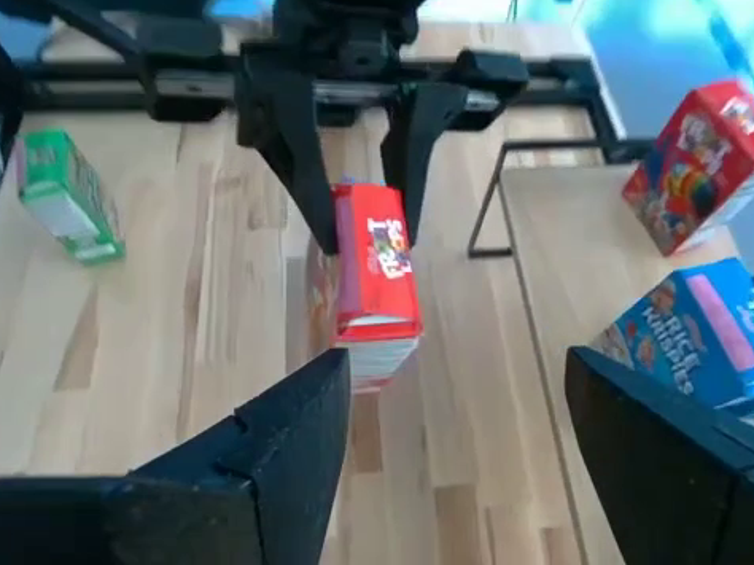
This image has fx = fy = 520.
- the green cereal box @ 64,198 estimated length: 0.133 m.
- the green cereal box @ 64,198 depth value: 0.449 m.
